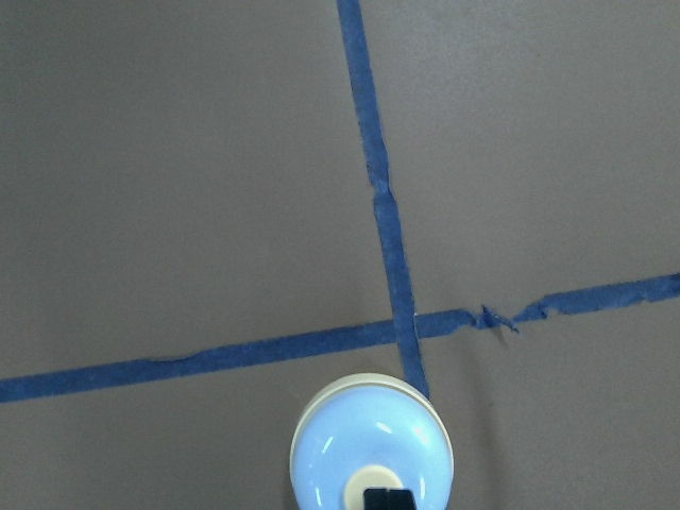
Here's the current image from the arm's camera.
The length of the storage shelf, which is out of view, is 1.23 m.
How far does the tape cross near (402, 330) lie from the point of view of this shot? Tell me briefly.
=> I'd say 21.0 centimeters.
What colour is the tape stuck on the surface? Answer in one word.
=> Blue
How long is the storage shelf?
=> The storage shelf is 1.23 m long.
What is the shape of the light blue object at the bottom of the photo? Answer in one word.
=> Round
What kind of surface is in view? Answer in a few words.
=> A plain grey-brown flat surface
